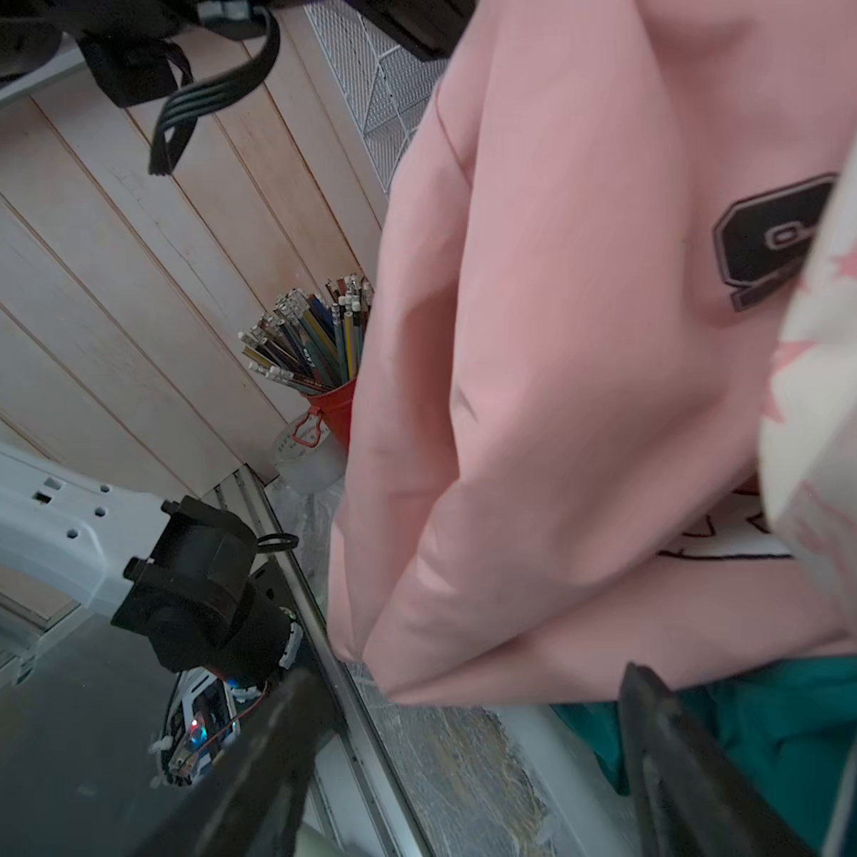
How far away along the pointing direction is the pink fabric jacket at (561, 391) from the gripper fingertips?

The forward distance from the fingertips along the gripper's pointing direction to the pink fabric jacket at (561, 391) is 3.2cm.

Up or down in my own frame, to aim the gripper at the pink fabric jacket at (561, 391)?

For pointing at the pink fabric jacket at (561, 391), the required vertical shift in the end effector's frame is up.

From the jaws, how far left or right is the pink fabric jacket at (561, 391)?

The left-right offset of the pink fabric jacket at (561, 391) with respect to the end effector is 1.8cm right.

